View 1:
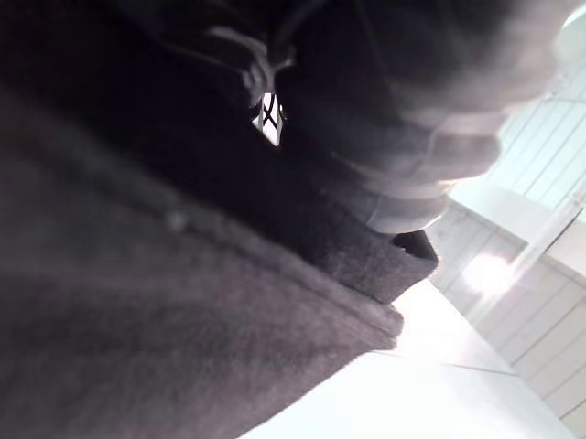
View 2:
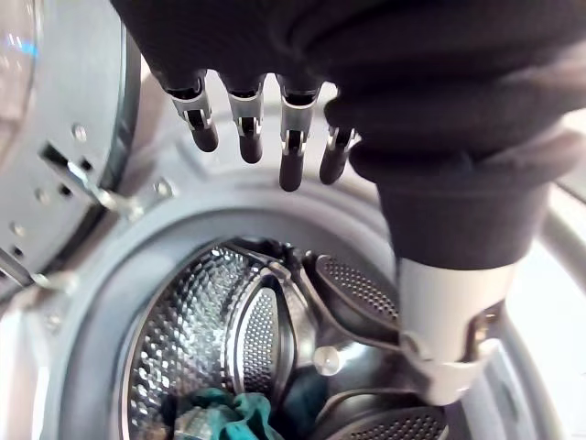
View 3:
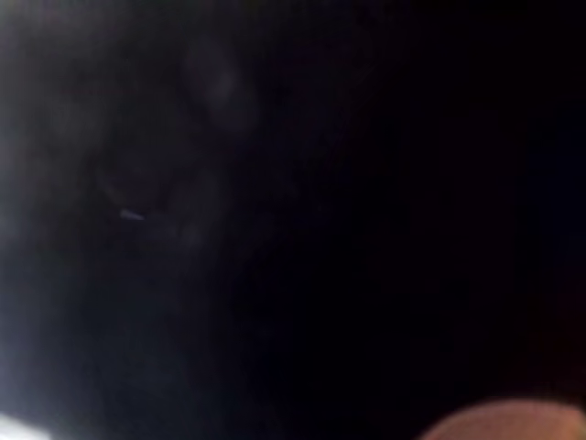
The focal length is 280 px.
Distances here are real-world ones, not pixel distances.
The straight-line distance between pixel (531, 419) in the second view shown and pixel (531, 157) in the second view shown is 5.0 in.
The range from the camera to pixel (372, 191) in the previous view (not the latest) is 7.0 in.
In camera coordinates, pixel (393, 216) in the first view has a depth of 2.6 in.
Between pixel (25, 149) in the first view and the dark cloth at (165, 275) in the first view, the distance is 1.1 in.
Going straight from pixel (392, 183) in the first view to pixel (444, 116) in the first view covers 0.6 in.
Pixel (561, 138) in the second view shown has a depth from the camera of 1.7 in.
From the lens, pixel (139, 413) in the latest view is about 3.5 in away.
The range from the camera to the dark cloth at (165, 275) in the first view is 2.0 in.
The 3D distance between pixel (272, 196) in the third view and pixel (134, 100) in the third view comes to 2.0 in.
